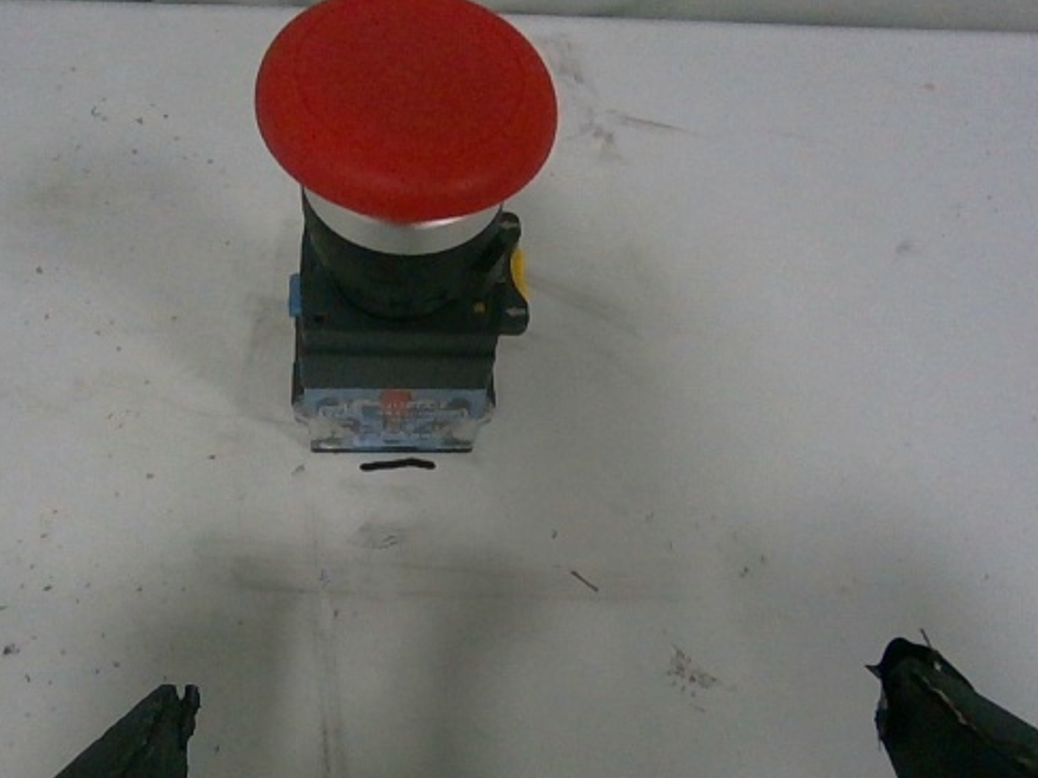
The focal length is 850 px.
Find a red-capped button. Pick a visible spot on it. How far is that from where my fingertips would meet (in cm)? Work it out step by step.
Where the fingertips would meet: at (499, 689), depth: about 10.0 cm
Red-capped button: at (405, 105), depth: about 10.6 cm
Ahead = object depth - fingertip depth = 10.6 - 10.0 = 0.6 cm
Right of the fingertips: about -1.1 cm
Down from the fingertips: about -7.2 cm
Distance = sqrt(ahead^2 + right^2 + down^2) = sqrt(0.6^2 + (-1.1)^2 + (-7.2)^2) = 7.3 cm
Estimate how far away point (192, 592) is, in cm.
15.5
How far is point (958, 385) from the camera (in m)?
0.188
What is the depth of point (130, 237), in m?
0.186
